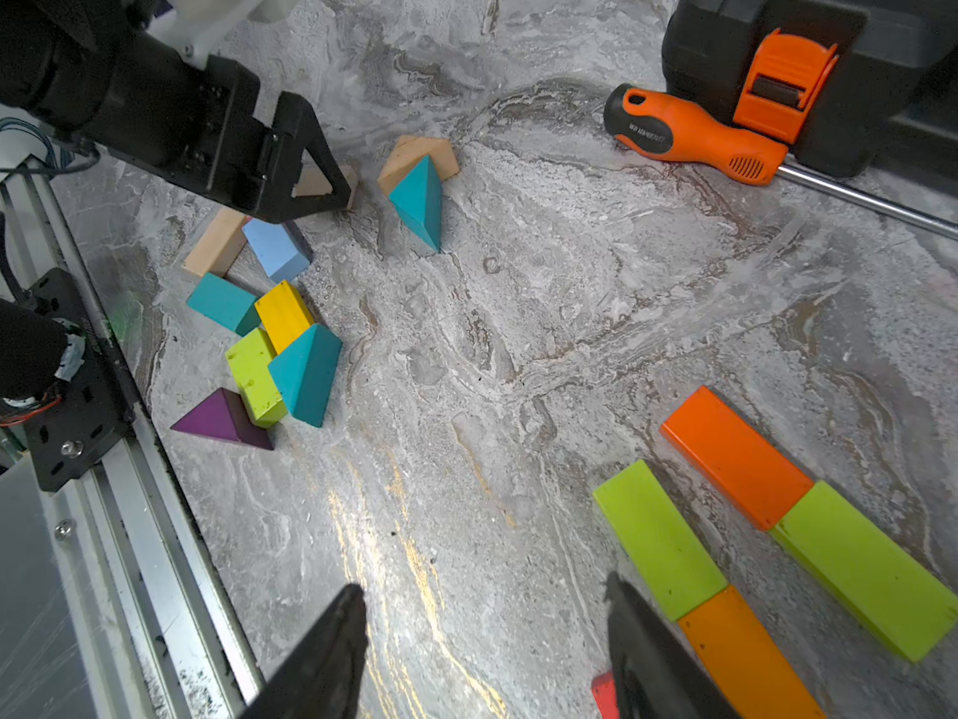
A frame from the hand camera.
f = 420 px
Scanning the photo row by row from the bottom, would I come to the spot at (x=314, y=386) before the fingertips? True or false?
False
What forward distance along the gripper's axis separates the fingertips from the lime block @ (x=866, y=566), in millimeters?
58 millimeters
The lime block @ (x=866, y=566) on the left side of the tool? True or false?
False
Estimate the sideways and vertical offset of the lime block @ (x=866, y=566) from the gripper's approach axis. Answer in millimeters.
153 millimeters to the right, 56 millimeters down
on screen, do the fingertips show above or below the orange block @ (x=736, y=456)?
Below
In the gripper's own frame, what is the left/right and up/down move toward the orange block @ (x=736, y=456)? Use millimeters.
114 millimeters to the right, 34 millimeters down
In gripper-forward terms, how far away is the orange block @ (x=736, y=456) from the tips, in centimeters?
9.7 centimeters
